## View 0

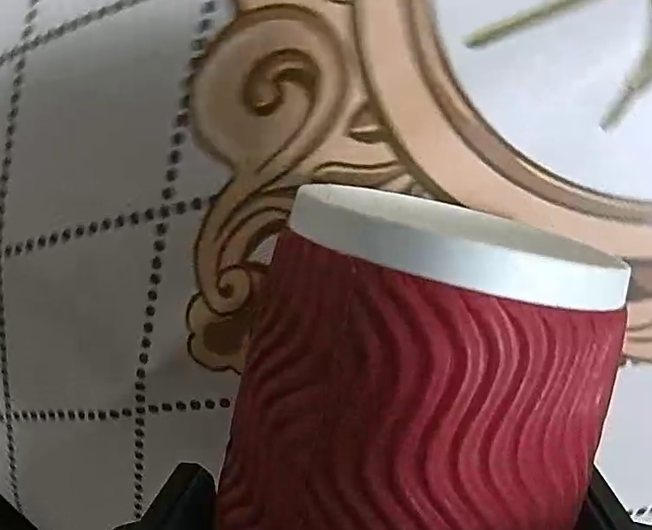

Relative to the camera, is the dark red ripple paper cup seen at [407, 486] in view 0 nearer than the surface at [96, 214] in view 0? Yes
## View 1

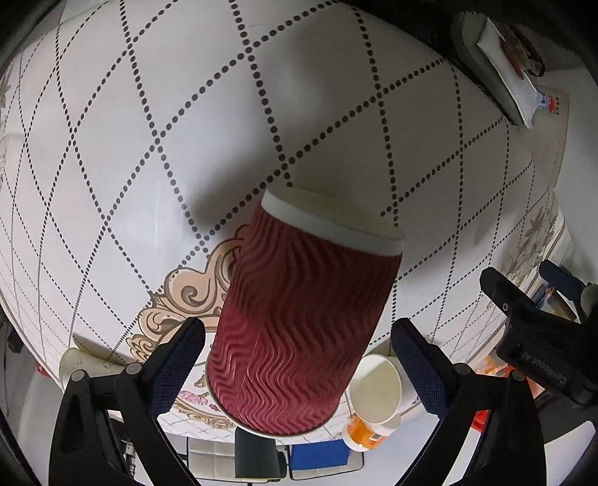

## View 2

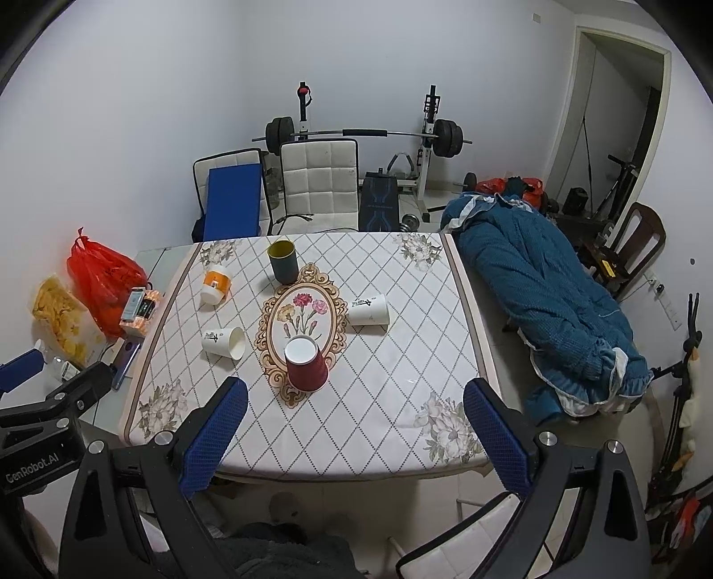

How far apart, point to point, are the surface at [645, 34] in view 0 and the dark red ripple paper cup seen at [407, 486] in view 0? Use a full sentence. A straight line from the surface at [645, 34] in view 0 to the dark red ripple paper cup seen at [407, 486] in view 0 would be 11.0 cm long.
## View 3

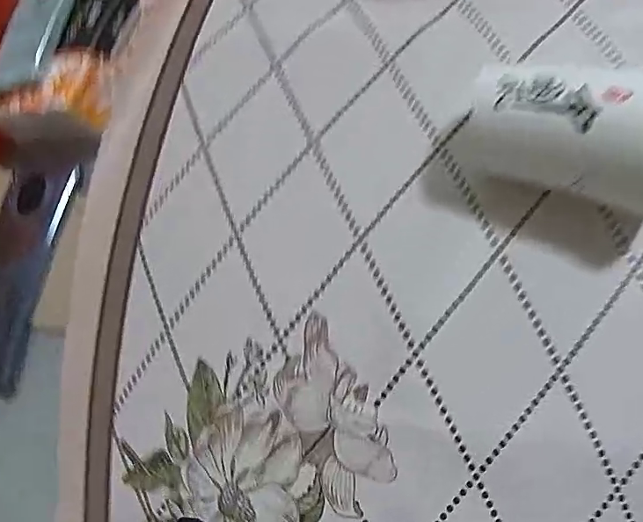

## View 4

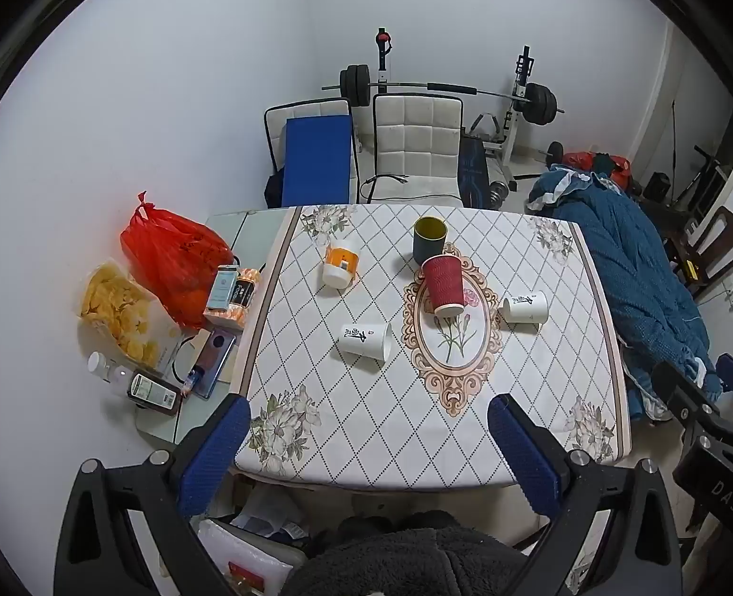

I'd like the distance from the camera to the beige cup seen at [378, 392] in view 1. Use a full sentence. Measured from the camera, the beige cup seen at [378, 392] in view 1 is 19.4 cm away.
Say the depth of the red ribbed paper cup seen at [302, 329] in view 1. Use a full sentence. The red ribbed paper cup seen at [302, 329] in view 1 is at a depth of 8.0 cm.
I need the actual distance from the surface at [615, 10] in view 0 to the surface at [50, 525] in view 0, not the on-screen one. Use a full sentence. Taking depth into account, the surface at [615, 10] in view 0 and the surface at [50, 525] in view 0 are 25.1 cm apart.
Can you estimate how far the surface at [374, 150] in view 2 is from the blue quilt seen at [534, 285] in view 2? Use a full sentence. distance from the blue quilt seen at [534, 285] in view 2 to the surface at [374, 150] in view 2 is roughly 179.8 cm
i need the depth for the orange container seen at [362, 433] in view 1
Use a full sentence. Looking through the camera, the orange container seen at [362, 433] in view 1 is about 28.4 cm away.
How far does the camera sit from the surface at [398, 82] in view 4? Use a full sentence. From where the picture was taken, the surface at [398, 82] in view 4 is about 178.4 cm away.
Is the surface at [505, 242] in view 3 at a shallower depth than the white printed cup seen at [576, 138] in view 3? No
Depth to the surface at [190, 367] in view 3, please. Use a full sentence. Along the camera's viewing axis, the surface at [190, 367] in view 3 is 28.1 cm out.
